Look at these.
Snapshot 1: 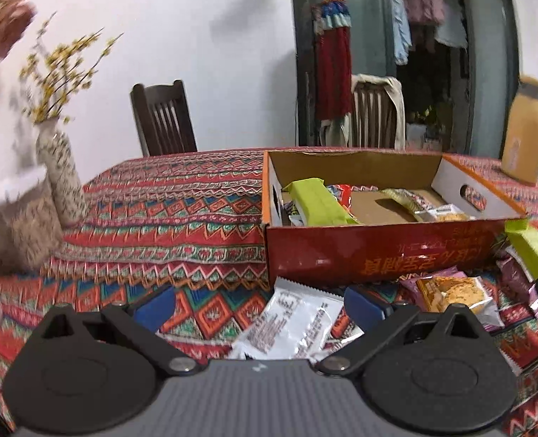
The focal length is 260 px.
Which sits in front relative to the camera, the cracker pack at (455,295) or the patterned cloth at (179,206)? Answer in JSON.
{"answer": "cracker pack"}
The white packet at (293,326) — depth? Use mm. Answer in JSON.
{"answer_mm": 191}
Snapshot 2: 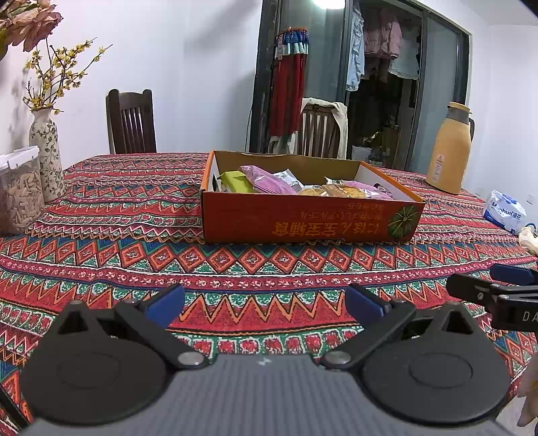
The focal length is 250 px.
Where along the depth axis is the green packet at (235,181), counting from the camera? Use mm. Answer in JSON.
{"answer_mm": 351}
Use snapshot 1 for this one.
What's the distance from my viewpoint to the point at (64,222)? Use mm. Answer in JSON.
{"answer_mm": 357}
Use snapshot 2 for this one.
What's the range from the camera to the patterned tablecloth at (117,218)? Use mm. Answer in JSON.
{"answer_mm": 339}
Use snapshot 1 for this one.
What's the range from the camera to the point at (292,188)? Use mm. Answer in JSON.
{"answer_mm": 321}
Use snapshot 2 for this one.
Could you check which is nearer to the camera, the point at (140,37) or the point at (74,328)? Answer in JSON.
{"answer": "point at (74,328)"}
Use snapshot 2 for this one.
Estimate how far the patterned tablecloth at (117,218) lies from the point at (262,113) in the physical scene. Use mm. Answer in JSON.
{"answer_mm": 1596}
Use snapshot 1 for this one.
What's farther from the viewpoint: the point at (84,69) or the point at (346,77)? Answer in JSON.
{"answer": "point at (346,77)"}
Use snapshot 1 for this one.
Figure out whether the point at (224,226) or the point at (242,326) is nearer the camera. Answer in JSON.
{"answer": "point at (242,326)"}
